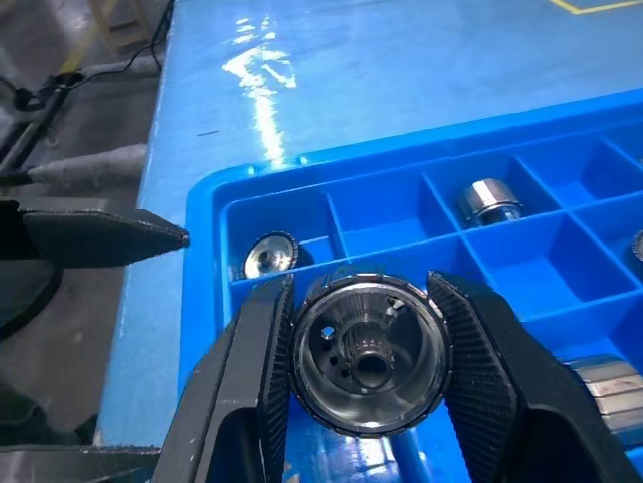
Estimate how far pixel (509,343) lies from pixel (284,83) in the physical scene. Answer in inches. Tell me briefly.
The segment joining pixel (284,83) and pixel (509,343) has a length of 15.2 inches.
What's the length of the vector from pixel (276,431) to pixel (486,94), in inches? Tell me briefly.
As the crow flies, pixel (276,431) to pixel (486,94) is 14.6 inches.
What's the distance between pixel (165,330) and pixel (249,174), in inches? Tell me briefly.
distance from pixel (165,330) to pixel (249,174) is roughly 4.0 inches
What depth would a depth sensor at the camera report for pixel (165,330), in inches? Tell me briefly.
In camera coordinates, pixel (165,330) has a depth of 8.8 inches.
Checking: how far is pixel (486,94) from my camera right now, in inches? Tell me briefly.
Pixel (486,94) is at a depth of 14.0 inches.
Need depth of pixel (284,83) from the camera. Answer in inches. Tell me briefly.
Looking through the camera, pixel (284,83) is about 15.9 inches away.
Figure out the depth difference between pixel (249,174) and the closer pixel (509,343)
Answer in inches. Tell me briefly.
With pixel (509,343) set to zero depth, pixel (249,174) sits at 4.9 inches.
